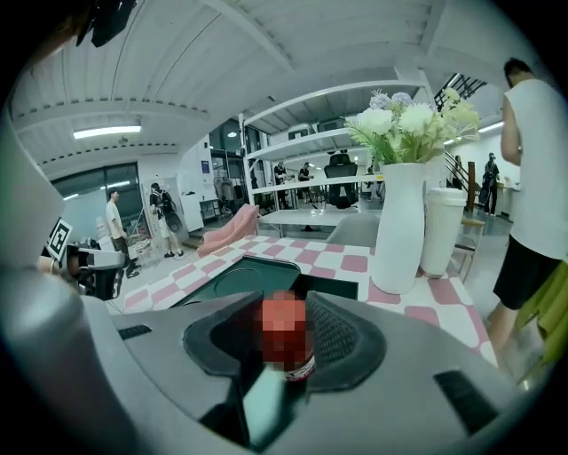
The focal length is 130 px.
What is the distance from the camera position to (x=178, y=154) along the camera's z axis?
127.71 inches

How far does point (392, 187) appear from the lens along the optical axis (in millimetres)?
184

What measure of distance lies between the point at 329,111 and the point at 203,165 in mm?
4505

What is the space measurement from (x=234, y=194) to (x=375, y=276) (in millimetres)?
5686

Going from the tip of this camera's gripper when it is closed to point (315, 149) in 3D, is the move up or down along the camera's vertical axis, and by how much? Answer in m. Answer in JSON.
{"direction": "up", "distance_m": 1.023}

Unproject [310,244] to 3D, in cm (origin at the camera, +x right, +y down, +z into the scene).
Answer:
(9.0, 6.3, 49.0)

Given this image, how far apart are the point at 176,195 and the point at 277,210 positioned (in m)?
3.104

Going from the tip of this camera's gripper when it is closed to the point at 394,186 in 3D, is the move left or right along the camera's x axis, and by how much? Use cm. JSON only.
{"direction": "right", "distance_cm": 18.5}

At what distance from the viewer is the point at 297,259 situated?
16.04 inches

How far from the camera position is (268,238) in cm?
62.3

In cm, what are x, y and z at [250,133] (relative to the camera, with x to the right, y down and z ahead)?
(-188.8, -503.6, 619.6)

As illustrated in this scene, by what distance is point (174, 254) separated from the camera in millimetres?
2590

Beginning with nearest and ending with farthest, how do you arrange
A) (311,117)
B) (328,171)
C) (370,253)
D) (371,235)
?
(370,253)
(371,235)
(311,117)
(328,171)

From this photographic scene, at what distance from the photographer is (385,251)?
0.702ft

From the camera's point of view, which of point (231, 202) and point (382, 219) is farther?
point (231, 202)

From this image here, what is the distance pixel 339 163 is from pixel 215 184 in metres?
4.386

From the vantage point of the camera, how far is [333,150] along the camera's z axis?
1.526m

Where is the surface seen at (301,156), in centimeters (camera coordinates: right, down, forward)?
(22.4, -104.5, 183.0)

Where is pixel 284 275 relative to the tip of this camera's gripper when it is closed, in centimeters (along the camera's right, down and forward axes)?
(0.4, 2.9, 11.6)

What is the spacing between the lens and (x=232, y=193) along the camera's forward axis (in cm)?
514.3

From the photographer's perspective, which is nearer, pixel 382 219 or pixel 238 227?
pixel 382 219

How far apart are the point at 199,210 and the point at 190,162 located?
5.690 ft

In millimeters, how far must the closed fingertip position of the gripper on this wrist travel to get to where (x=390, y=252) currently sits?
219

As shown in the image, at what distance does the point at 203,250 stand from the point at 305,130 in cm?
159.8

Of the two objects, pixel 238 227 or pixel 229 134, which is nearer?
pixel 238 227

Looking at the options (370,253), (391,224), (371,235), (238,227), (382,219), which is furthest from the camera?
(238,227)

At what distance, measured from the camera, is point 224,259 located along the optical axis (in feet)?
1.512
